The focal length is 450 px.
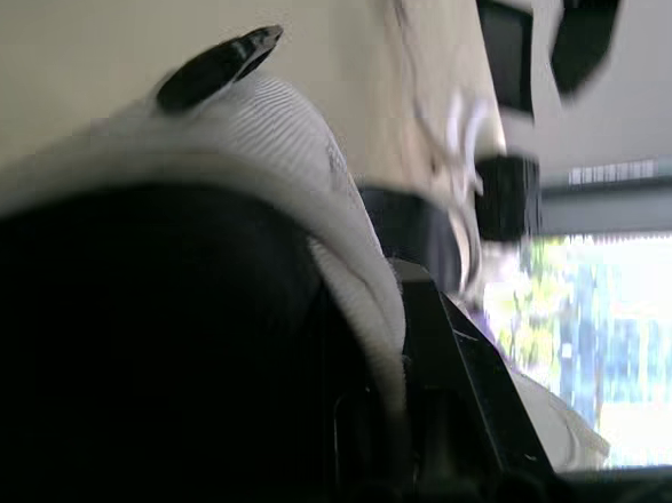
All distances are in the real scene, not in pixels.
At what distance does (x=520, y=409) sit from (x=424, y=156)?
299 mm

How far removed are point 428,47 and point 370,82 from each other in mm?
112

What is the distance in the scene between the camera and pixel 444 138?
376 millimetres

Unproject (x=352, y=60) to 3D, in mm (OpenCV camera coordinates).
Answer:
(9, -111, 258)

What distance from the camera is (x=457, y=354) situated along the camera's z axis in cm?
6.2

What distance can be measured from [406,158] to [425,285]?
0.246 meters

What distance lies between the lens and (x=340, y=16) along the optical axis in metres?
0.252

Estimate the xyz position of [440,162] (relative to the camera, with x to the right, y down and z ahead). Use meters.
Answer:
(0.086, -0.072, 0.369)

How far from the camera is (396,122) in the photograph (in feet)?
0.965

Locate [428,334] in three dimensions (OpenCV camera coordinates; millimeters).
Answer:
(13, 12, 65)

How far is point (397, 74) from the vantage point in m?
0.296

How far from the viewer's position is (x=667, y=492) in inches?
2.07

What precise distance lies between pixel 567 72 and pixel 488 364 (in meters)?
0.199

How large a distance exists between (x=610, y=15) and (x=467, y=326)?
0.212 m

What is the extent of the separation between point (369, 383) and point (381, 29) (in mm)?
287

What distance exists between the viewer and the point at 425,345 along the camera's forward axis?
2.49 inches

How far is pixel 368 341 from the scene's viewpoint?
0.062 meters

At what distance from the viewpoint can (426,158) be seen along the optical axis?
0.344 meters
